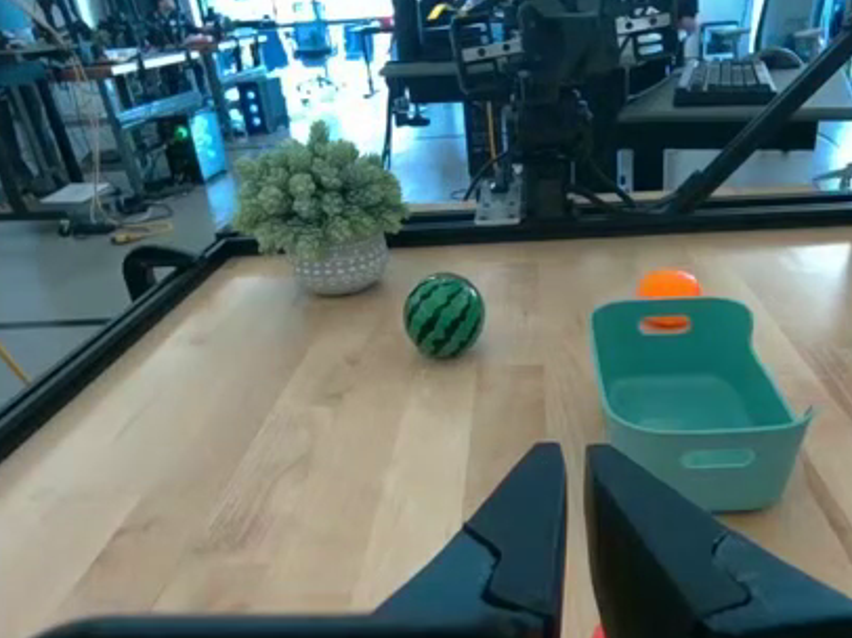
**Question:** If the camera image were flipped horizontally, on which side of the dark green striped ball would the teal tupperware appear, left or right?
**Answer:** left

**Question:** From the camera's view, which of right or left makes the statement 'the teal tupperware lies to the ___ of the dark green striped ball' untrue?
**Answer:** left

